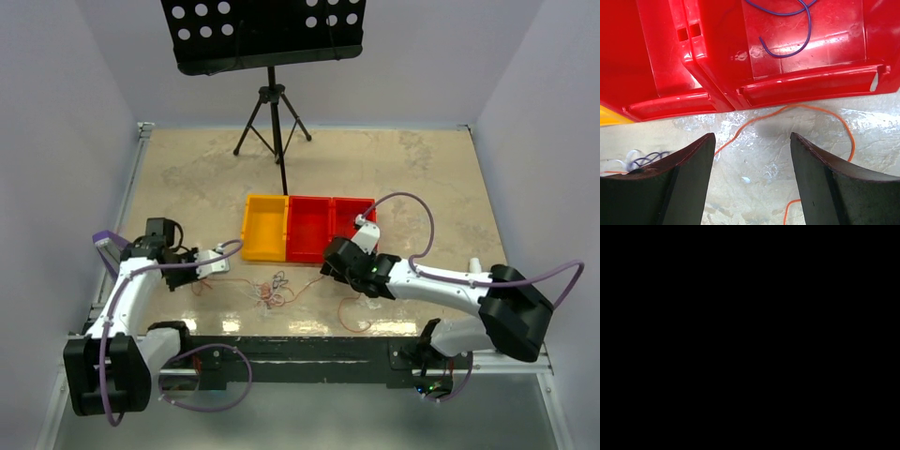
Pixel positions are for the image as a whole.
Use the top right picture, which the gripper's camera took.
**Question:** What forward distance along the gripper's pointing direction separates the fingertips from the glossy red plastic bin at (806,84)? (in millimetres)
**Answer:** Close to 18 mm.

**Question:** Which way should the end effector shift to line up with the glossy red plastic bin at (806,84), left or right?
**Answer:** That's right.

